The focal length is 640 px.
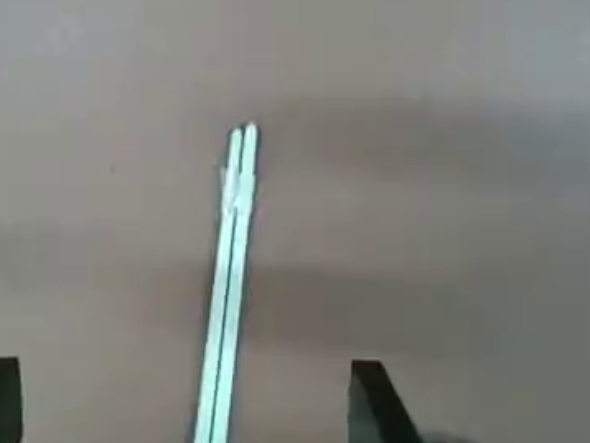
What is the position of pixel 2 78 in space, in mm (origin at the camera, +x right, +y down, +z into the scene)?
(-127, -62, 262)

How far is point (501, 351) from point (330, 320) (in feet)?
0.260

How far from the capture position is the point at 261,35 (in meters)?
0.269

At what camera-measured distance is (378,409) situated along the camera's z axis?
123 mm

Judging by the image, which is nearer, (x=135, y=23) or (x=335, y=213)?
(x=135, y=23)

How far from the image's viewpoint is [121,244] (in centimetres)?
28.2

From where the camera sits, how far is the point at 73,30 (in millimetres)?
261

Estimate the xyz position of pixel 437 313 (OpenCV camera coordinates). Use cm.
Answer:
(6.3, 4.1, 30.1)

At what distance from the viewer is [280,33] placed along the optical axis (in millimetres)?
269

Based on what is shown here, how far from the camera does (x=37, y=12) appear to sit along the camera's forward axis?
0.846 feet

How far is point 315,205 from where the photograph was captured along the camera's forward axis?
28.6cm

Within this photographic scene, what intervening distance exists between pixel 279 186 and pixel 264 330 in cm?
6.6

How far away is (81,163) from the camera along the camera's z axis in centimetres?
27.3

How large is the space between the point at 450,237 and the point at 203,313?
0.115 metres

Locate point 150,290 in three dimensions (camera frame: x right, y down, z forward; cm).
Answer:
(-6.5, 3.1, 28.7)

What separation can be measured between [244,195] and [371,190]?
0.056 m

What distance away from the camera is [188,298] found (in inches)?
11.40

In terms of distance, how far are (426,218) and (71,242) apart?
0.158 metres

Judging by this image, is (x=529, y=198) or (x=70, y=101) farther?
(x=529, y=198)

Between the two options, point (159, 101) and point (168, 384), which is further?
point (168, 384)

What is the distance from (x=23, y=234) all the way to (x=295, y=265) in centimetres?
12.3
